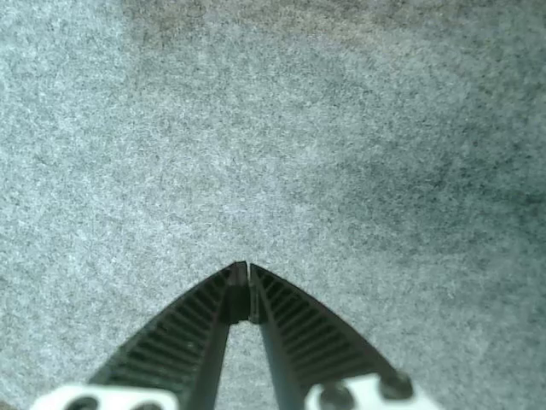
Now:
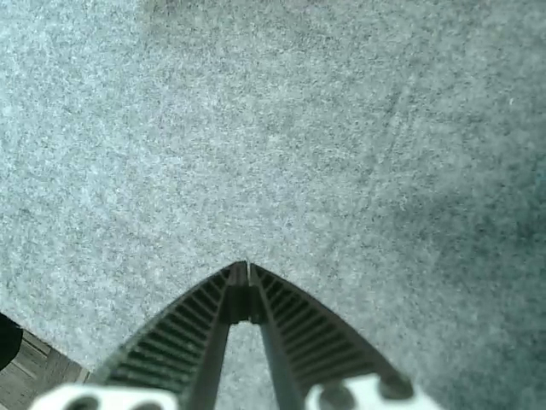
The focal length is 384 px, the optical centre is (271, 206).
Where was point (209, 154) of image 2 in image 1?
[223, 222]
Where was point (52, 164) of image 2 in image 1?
[27, 225]
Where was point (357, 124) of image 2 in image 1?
[399, 197]
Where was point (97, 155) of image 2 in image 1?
[84, 217]
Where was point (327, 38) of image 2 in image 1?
[364, 93]
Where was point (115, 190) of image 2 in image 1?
[110, 260]
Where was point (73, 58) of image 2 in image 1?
[42, 95]
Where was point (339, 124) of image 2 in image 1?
[378, 196]
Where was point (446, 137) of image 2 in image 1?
[501, 219]
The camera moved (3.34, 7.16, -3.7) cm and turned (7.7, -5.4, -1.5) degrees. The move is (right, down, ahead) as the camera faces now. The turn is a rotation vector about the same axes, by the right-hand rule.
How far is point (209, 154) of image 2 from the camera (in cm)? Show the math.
Match in image 1: (223, 222)
Lens distortion: small
Corrected for the turn = (223, 222) rotated by (-7.7, 5.4, 1.5) degrees = (258, 273)
Disparity in y = 273 - 154 = 119 px
Pixels from centre = 273 - 206 = 67 px
Depth = (focal length * move down - pixels from centre * move ahead) / disparity = (384 * 7.16 - 67 * (-3.7)) / 119 = (2749.44 - (-247.9)) / 119 = 2997.34 / 119 = 25.2 cm
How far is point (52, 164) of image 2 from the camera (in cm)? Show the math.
Match in image 1: (27, 225)
Lens distortion: small
Corrected for the turn = (27, 225) rotated by (-7.7, 5.4, 1.5) degrees = (71, 269)
Disparity in y = 269 - 164 = 105 px
Pixels from centre = 269 - 206 = 63 px
Depth = (focal length * move down - pixels from centre * move ahead) / disparity = (384 * 7.16 - 63 * (-3.7)) / 105 = (2749.44 - (-233.1)) / 105 = 2982.54 / 105 = 28.4 cm
